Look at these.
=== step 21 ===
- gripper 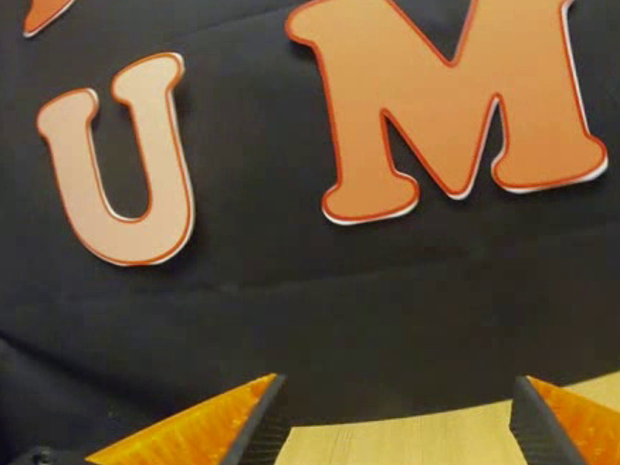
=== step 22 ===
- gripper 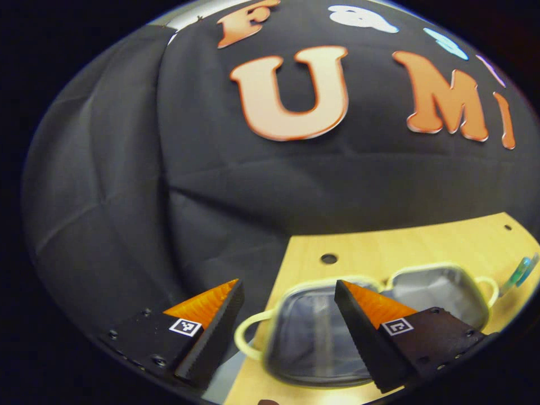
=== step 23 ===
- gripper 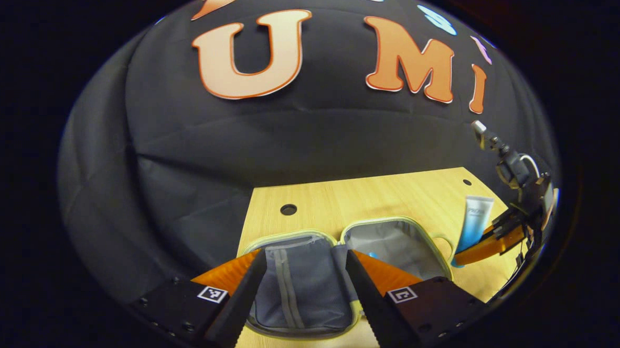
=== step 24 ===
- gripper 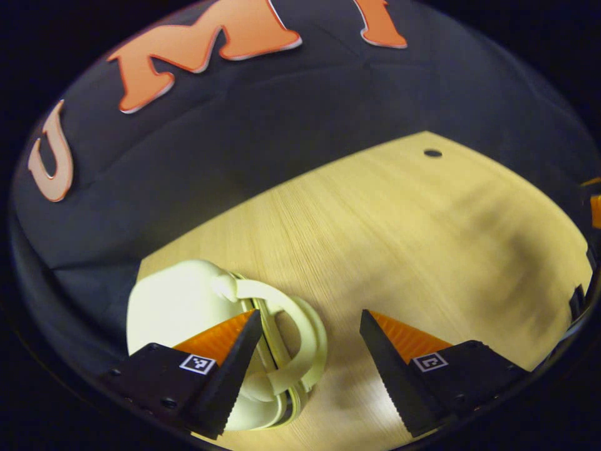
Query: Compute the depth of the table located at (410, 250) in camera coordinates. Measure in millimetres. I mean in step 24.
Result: 308 millimeters
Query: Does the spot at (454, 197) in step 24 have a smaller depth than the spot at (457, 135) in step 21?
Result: Yep
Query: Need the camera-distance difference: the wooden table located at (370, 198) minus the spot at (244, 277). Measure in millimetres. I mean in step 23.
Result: 485 millimeters
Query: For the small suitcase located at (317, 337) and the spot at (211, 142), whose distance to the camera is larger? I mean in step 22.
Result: The spot at (211, 142)
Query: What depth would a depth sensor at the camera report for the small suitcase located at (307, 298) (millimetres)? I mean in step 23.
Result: 242 millimeters
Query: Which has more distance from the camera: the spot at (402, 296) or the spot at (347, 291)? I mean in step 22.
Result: The spot at (402, 296)
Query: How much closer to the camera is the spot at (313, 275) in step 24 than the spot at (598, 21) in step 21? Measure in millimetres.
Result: 99 millimeters
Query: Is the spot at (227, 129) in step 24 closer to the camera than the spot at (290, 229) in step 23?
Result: Yep
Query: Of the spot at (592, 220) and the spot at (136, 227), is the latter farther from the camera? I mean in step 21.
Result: Yep
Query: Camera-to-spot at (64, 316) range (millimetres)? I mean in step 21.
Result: 714 millimeters
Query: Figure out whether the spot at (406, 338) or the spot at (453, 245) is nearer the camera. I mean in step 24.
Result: The spot at (406, 338)
